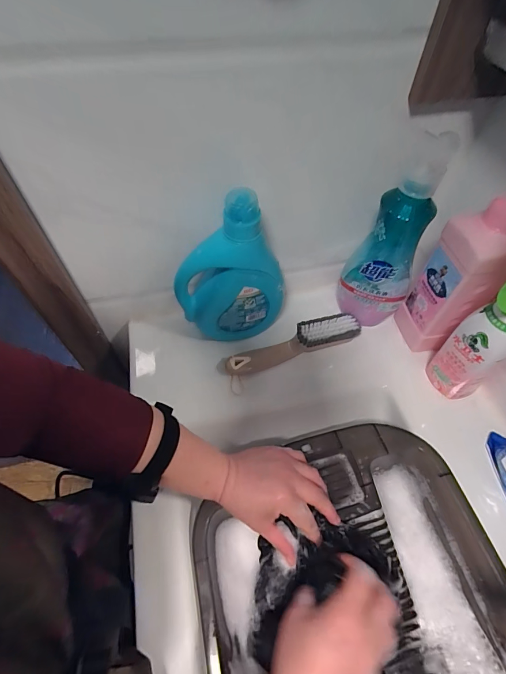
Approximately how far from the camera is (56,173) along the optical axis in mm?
368

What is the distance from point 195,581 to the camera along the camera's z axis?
382mm

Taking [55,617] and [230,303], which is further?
[230,303]

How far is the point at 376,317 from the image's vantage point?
1.816 feet

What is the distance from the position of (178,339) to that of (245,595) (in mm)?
357

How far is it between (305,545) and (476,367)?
0.967 ft

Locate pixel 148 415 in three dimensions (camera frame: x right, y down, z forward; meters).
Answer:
(-0.105, 0.079, 0.357)

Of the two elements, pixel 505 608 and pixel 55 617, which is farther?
pixel 505 608

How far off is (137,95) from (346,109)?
25.3cm

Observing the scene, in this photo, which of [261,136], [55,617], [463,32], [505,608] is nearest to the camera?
[55,617]

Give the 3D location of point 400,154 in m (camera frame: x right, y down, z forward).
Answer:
(0.216, -0.267, 0.494)

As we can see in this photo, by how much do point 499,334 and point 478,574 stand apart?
27.1 cm

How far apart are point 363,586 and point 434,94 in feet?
1.692

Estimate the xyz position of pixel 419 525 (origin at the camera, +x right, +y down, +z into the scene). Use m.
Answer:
(0.217, 0.244, 0.452)

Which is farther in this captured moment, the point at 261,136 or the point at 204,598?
the point at 261,136

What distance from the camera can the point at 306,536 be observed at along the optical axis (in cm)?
39.1

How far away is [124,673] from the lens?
0.969 ft

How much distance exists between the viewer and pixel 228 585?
401 millimetres

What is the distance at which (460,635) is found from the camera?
15.47 inches

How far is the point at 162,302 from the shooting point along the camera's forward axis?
0.551m

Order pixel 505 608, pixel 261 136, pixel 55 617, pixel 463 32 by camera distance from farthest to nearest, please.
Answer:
pixel 261 136 → pixel 505 608 → pixel 463 32 → pixel 55 617

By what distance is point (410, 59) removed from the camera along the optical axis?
377 mm

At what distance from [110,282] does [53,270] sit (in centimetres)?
7.6
